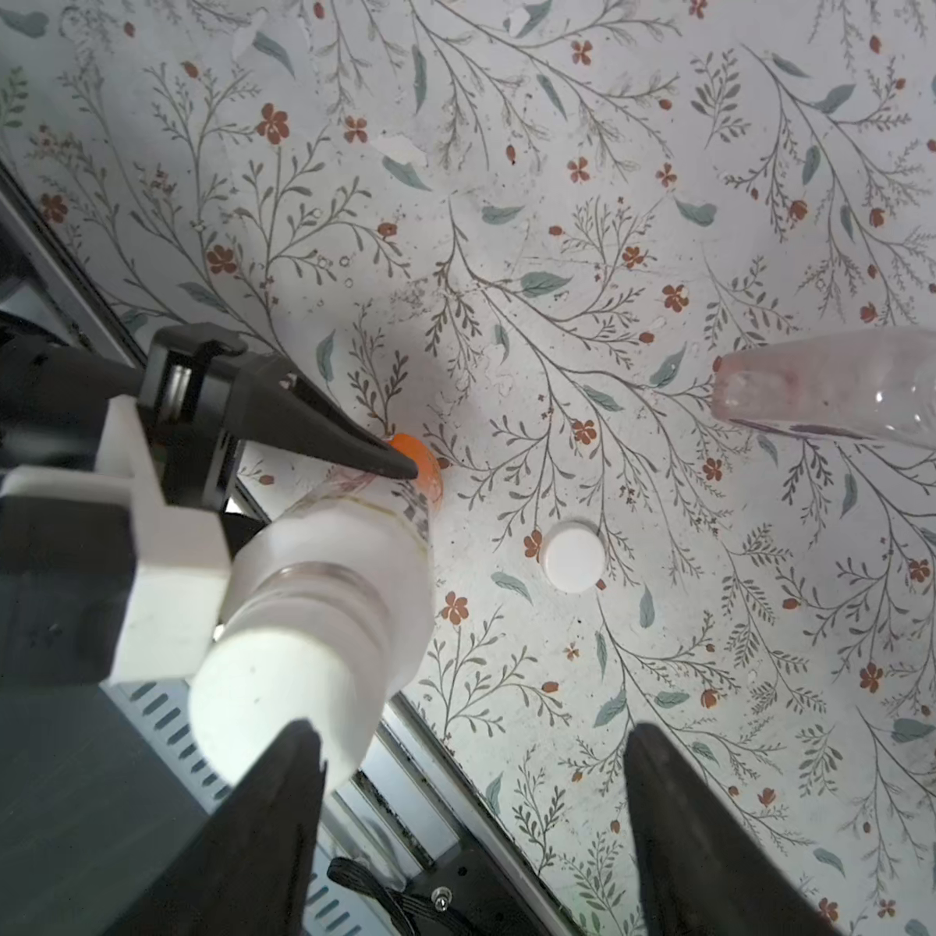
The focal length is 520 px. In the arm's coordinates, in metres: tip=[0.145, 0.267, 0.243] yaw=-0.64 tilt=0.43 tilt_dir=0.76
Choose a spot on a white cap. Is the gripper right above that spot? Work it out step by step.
White cap: pixel (574, 560)
Going straight down, the gripper lands at: (445, 531)
Offset right in the picture ≈ 0.079 m
Offset up in the picture ≈ -0.016 m
Picture right, in the arm's axes = (cos(yaw), sin(yaw)) = (cos(-0.64), sin(-0.64)) = (0.802, -0.597)
Picture up, in the arm's axes = (-sin(yaw), cos(yaw)) = (0.597, 0.802)
Move = offset right * picture right + offset up * picture up = 0.079 * (0.802, -0.597) + (-0.016) * (0.597, 0.802) = (0.054, -0.060) m
Target = tip + move = (0.145, 0.267) + (0.054, -0.060) = (0.199, 0.207) m
Distance to move = sqrt(0.054^2 + (-0.060)^2) = 0.081 m
Lined up (within 0.02 m)? 0.081 >= 0.02, so no
